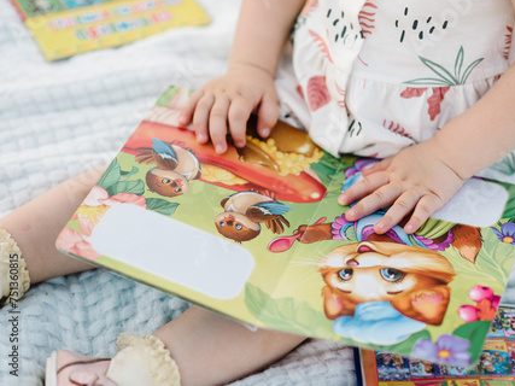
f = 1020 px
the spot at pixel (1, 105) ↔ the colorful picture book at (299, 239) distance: 428mm
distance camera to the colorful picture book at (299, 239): 934mm
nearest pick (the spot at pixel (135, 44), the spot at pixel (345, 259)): The spot at pixel (345, 259)
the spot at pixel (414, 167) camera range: 992mm
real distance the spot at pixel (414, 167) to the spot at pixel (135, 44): 455mm
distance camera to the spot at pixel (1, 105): 1158mm
